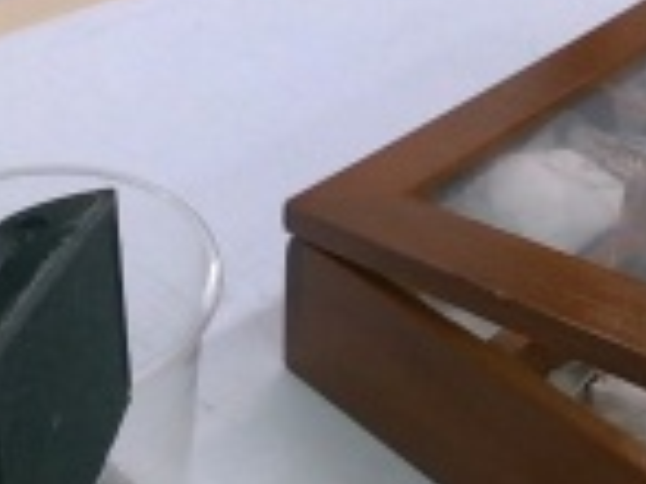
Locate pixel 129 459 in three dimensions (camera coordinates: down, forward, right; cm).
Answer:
(4.0, 17.4, -3.5)

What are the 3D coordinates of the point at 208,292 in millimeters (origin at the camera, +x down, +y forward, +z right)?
(9, 173, -21)

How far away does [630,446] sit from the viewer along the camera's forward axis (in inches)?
7.97

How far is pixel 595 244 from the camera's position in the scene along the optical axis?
0.26 m

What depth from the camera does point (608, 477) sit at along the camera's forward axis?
0.679ft

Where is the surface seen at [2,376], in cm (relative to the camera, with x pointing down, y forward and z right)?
(1.1, 7.5, -2.5)

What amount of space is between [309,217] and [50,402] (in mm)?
165

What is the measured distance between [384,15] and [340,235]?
0.865ft

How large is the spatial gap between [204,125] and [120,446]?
9.36 inches

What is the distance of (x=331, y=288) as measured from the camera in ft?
0.82

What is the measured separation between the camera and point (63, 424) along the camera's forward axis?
8.8 centimetres

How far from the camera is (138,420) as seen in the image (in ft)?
0.55

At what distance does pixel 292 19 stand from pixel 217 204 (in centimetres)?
15.5

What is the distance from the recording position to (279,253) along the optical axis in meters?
0.33

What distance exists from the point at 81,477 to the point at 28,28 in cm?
39.8

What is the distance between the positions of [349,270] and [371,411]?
0.146 feet

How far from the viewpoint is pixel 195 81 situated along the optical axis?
16.49 inches

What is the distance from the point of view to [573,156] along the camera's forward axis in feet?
0.93
